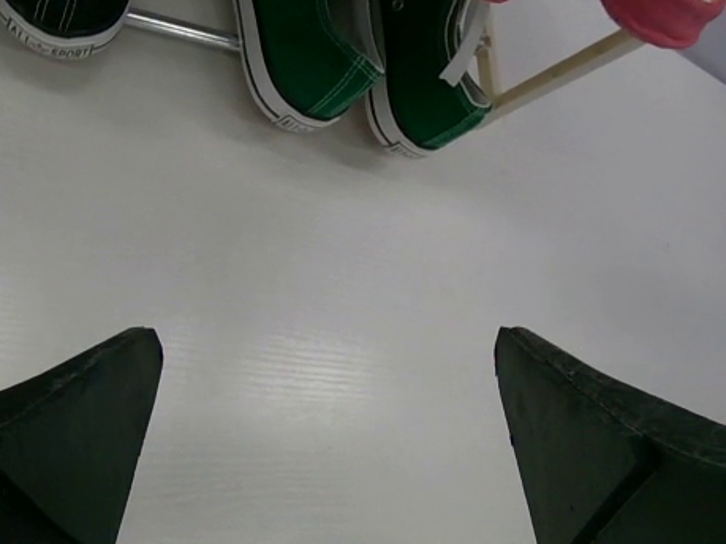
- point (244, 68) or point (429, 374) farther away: Point (429, 374).
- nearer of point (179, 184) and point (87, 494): Point (87, 494).
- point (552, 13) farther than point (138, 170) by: 0.263 m.
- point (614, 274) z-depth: 0.601 m.
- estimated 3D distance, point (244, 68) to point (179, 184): 0.079 m.
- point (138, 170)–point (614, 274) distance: 0.451 m.
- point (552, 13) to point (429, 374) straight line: 0.400 m.
